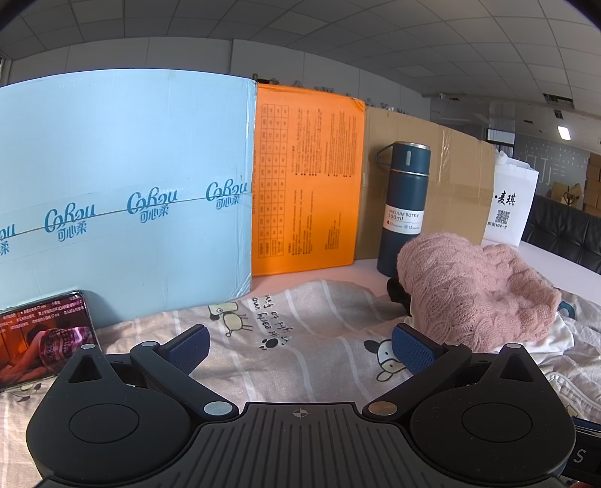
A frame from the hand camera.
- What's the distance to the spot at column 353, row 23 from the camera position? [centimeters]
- 242.0 centimeters
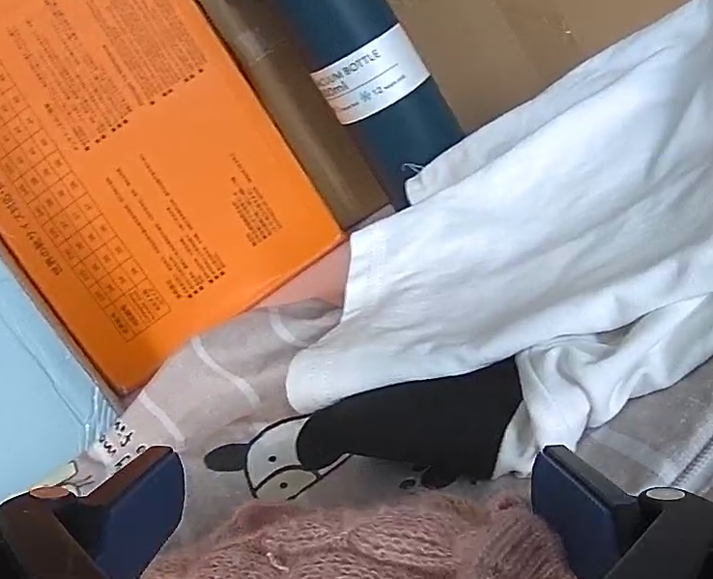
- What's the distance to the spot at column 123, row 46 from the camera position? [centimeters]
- 43.4 centimeters
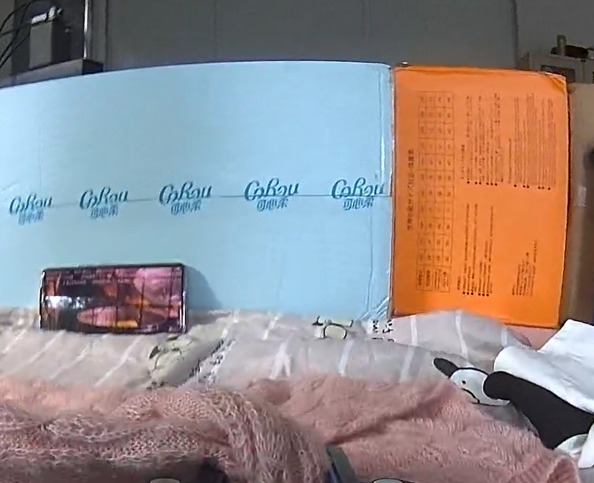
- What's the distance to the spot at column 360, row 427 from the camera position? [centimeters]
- 26.8 centimeters
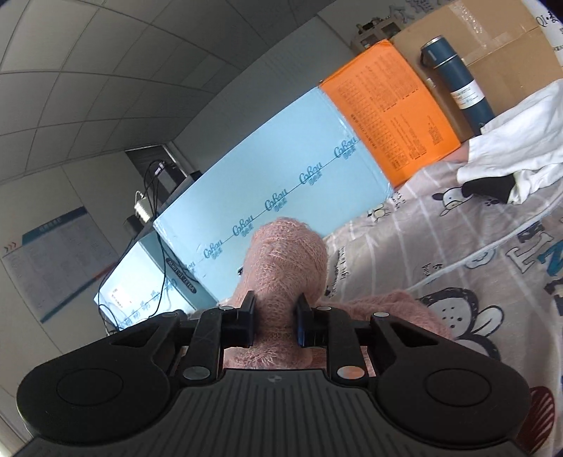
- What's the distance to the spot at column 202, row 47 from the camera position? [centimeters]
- 237.8 centimeters
